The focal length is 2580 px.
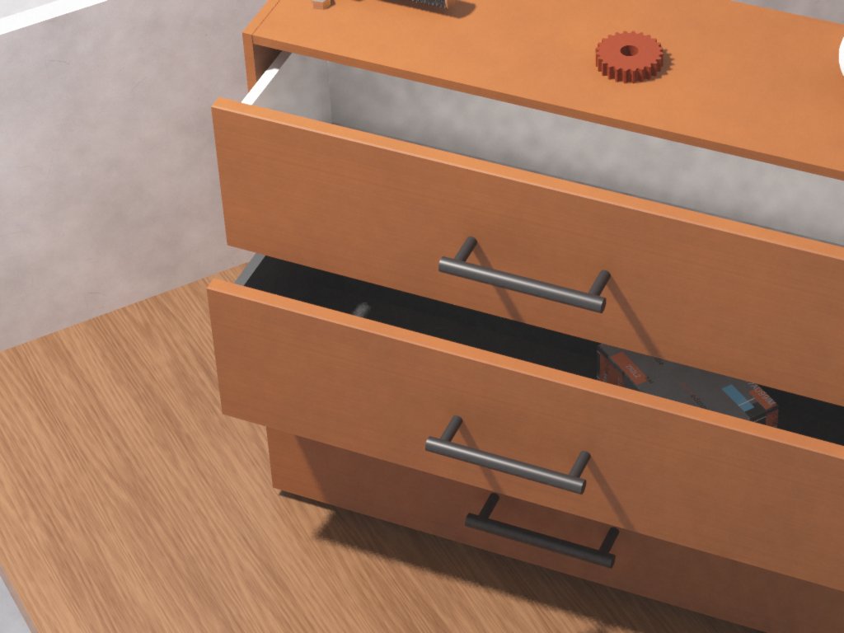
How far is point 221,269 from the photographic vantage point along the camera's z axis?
7.547 ft

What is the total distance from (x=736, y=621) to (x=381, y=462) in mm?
300

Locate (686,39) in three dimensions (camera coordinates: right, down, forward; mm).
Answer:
(186, -195, 1816)

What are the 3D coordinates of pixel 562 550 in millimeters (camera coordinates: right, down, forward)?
(105, 175, 1933)

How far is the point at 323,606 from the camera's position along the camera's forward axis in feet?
6.57

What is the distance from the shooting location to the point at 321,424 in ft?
6.27

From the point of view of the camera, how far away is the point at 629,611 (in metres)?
1.99

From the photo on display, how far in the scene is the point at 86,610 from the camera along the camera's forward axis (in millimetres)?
2008

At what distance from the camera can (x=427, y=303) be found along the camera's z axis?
6.618ft

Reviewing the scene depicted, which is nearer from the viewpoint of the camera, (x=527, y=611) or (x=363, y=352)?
(x=363, y=352)

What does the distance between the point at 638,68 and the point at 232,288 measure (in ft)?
1.10

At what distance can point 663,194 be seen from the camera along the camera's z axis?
189.3 cm

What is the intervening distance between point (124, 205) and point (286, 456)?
29.4cm

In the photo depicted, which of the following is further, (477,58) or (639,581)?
(639,581)

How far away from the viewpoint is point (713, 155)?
72.83 inches

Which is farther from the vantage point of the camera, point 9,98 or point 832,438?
point 9,98

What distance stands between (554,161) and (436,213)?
0.17m
